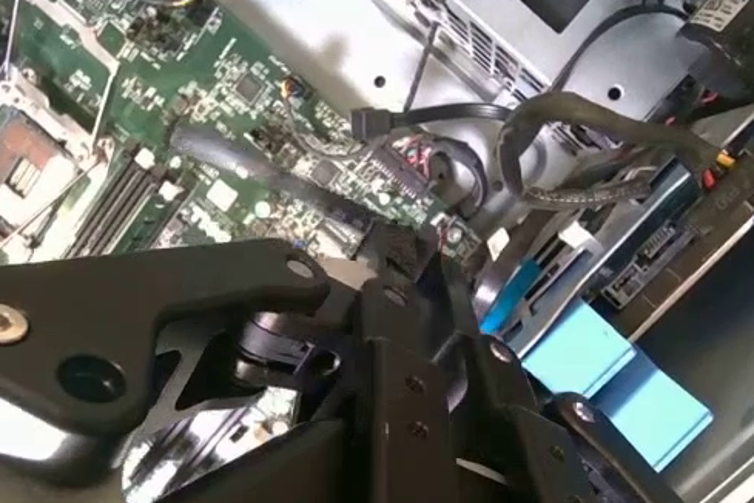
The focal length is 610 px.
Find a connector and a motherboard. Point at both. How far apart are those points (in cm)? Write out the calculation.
Connector: pixel (372, 124), depth ≈ 28.4 cm
Motherboard: pixel (47, 85), depth ≈ 32.8 cm
Difference across the image ≈ 18.1 cm
Depth difference = 32.8 − 28.4 = 4.4 cm
Distance = √(difference across the image² + depth difference²) = √(18.1² + 4.4²) = 18.6 cm
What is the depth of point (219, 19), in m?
0.310
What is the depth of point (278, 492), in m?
0.071
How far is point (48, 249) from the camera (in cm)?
34.4
